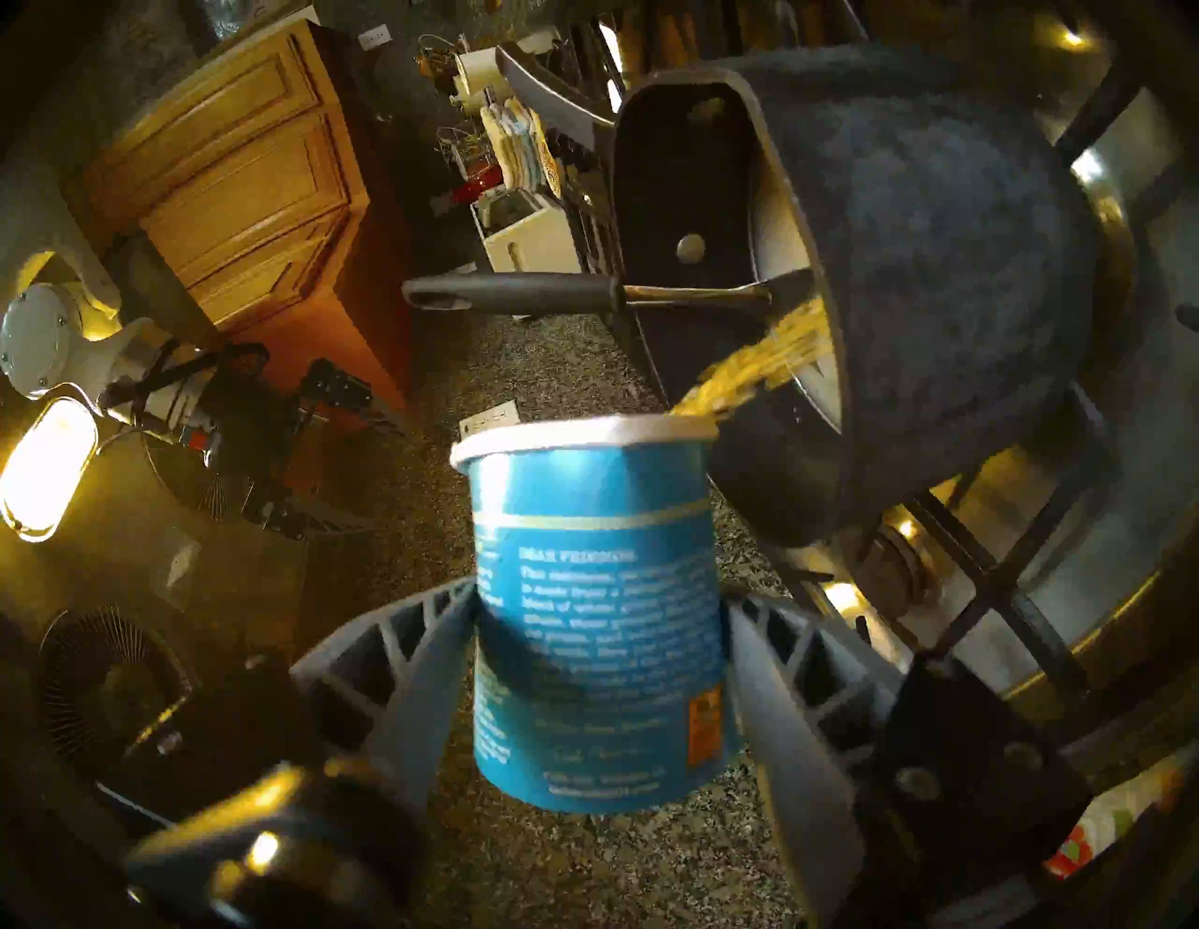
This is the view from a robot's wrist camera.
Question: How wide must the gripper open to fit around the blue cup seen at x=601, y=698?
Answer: 52 millimeters

